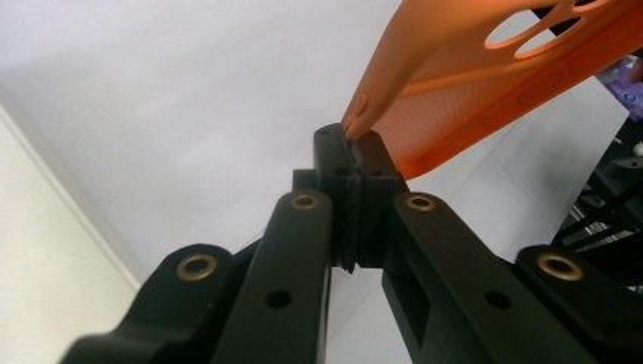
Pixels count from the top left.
From where the picture was taken, pixel [44, 317] is about 7.5 inches away.
As far as I can tell, pixel [273, 64] is 11.6 inches from the camera.
Between pixel [263, 69] and pixel [114, 266], the lens is nearest to pixel [114, 266].
As far as I can tell, pixel [67, 188] is 8.4 inches from the camera.
The depth of pixel [534, 164] minus the depth of pixel [50, 62] comes out to 5.1 inches.
The distance from pixel [50, 62] to pixel [67, 188] is 3.8 inches.
